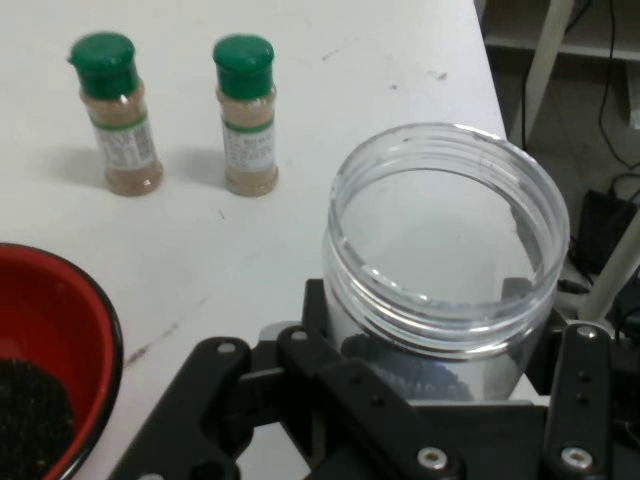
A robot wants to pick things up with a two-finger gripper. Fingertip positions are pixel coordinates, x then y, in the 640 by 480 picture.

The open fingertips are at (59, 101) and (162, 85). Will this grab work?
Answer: Yes

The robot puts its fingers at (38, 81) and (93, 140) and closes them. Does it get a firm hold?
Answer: No

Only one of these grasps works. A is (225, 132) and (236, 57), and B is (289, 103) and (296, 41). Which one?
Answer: A

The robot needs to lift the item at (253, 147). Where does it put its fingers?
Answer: [[198, 95], [294, 93]]

